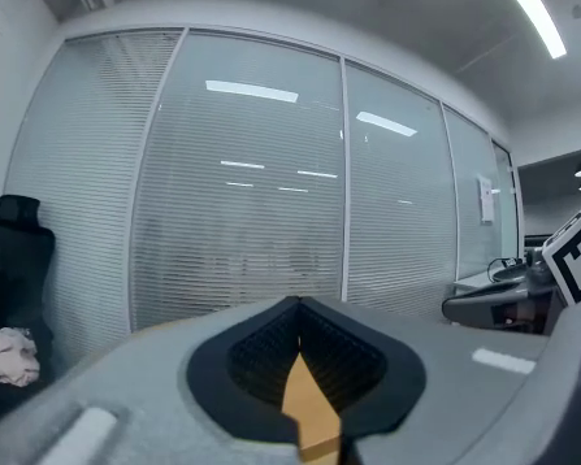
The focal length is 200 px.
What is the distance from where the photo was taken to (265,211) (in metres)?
0.968

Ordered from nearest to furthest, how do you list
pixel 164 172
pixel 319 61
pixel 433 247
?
1. pixel 164 172
2. pixel 319 61
3. pixel 433 247

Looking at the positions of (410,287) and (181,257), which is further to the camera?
(410,287)

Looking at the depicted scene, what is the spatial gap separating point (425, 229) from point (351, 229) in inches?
25.42

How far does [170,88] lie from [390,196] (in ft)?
4.836

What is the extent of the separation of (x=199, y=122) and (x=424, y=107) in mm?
1773

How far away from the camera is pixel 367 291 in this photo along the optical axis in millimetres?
1121

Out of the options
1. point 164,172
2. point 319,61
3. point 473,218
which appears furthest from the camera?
point 473,218

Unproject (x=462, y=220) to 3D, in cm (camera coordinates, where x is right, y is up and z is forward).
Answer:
(149.3, 5.9, 137.8)

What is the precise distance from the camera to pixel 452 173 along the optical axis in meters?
1.349

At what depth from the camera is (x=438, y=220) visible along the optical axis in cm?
128.6

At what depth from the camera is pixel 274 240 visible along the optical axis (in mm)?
982

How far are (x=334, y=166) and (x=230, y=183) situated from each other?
582mm

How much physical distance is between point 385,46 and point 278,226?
188.6 centimetres

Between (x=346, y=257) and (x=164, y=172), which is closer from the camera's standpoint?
(x=164, y=172)

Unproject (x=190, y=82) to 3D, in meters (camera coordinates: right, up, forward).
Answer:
(-0.579, 0.823, 0.842)

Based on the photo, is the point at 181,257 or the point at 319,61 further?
the point at 319,61

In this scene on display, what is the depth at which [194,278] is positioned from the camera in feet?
2.920

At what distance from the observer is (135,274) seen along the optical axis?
816 mm

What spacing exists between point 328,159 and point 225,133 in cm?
58.2

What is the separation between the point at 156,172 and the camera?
82.9 cm

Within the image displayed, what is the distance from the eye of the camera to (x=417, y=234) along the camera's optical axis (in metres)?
1.226

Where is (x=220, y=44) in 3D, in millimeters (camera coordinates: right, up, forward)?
(-465, 1166, 867)
